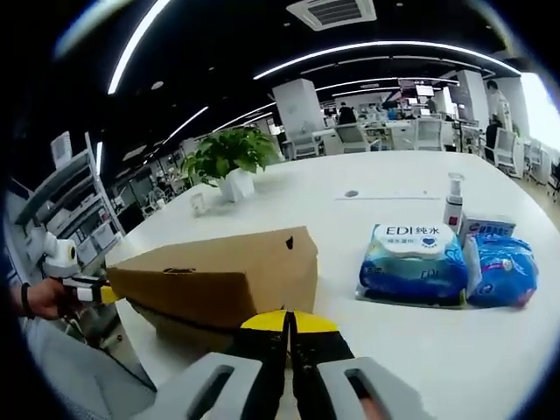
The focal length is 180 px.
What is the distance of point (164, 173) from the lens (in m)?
4.71

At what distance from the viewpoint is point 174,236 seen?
0.62 meters

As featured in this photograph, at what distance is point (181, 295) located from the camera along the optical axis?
125 mm

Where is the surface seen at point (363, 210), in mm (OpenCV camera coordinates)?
(170, -36, 402)

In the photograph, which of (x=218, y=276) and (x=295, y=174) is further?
(x=295, y=174)

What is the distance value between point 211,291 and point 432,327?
22.9 centimetres

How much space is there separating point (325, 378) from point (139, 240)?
110.8cm

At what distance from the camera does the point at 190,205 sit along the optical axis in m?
0.99

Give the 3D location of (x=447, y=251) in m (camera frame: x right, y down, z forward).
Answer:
(0.178, 0.029, 0.152)

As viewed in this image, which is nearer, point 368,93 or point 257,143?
point 257,143

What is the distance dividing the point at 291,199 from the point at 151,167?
20.286 ft

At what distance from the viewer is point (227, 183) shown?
0.69m

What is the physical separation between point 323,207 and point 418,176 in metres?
0.36

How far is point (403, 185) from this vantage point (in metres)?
0.45

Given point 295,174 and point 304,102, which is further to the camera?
point 304,102

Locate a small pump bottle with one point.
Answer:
(452,206)

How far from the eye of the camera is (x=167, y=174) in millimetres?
4685

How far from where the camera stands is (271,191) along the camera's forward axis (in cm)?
71.5
